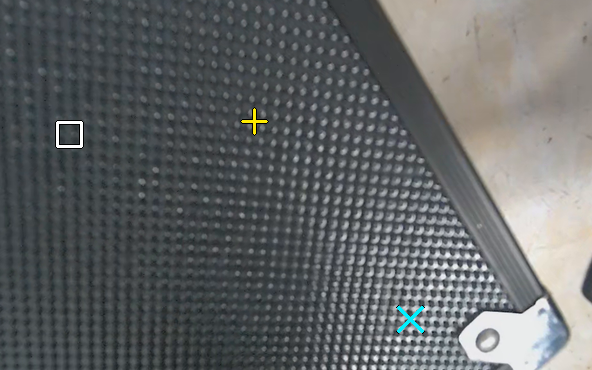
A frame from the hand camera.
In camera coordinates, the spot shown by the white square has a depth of 66 mm.
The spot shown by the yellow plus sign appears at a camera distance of 70 mm.
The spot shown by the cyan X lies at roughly 83 mm from the camera.
